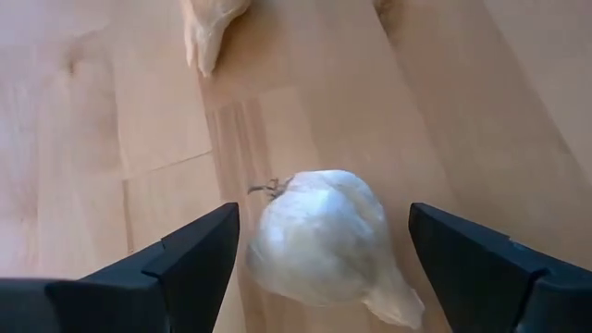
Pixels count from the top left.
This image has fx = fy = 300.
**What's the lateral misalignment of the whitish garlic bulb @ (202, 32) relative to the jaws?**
5.6 cm to the left.

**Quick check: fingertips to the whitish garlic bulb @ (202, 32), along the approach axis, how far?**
The whitish garlic bulb @ (202, 32) is 5.9 cm ahead.

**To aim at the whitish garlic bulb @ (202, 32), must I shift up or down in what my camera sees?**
Up, as the camera sees it.

